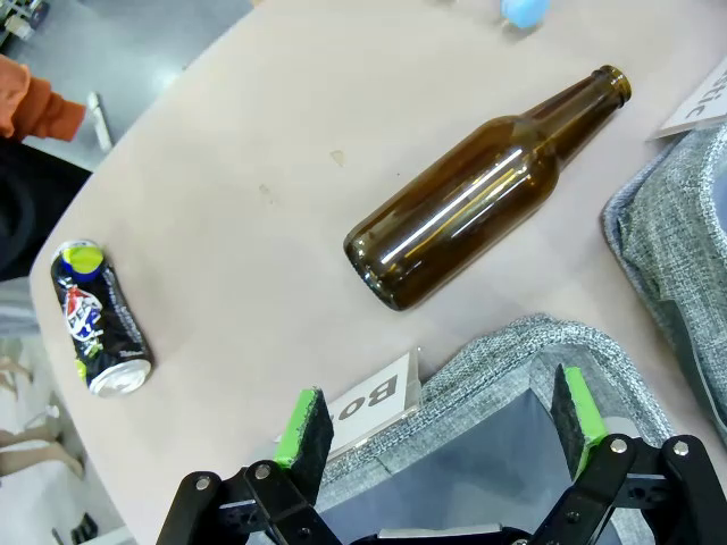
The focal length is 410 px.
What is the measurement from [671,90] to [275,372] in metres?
0.34

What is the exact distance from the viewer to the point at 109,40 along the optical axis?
68.17 inches

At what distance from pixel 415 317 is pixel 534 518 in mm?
149

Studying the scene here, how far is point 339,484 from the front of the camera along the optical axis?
0.24m

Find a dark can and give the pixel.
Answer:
[100, 319]

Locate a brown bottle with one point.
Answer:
[482, 193]

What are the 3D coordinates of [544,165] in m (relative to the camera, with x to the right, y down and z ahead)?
(0.094, -0.059, 0.194)

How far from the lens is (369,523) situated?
0.24 m

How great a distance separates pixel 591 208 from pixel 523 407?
0.13 m

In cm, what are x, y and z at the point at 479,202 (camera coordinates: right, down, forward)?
(5.8, -3.8, 19.8)

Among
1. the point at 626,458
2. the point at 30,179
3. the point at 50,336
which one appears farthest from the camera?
the point at 30,179

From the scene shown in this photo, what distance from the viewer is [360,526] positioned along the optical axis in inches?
9.33

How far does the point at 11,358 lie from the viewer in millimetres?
1729

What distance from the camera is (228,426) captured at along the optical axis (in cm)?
27.6

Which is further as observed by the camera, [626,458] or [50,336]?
[50,336]

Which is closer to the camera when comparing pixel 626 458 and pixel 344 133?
pixel 626 458

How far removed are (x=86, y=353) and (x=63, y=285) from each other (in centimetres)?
6.5

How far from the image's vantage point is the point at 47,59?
1.96 m

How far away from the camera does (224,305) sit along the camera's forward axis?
11.22 inches
